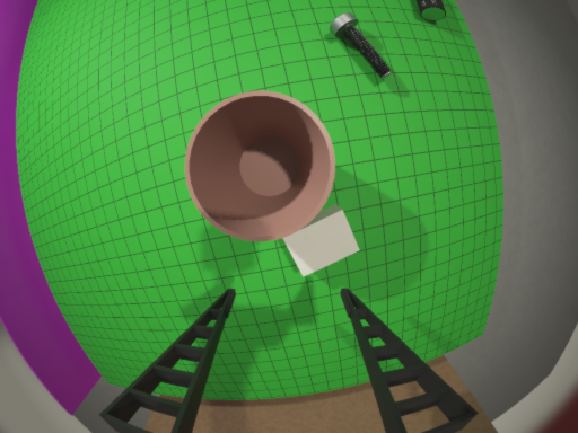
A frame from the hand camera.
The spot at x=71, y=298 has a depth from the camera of 10.0 inches.
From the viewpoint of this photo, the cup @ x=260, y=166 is 8.4 inches away.
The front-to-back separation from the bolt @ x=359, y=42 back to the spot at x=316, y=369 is 4.0 inches.
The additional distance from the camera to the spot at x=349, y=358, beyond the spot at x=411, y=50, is 3.2 inches.
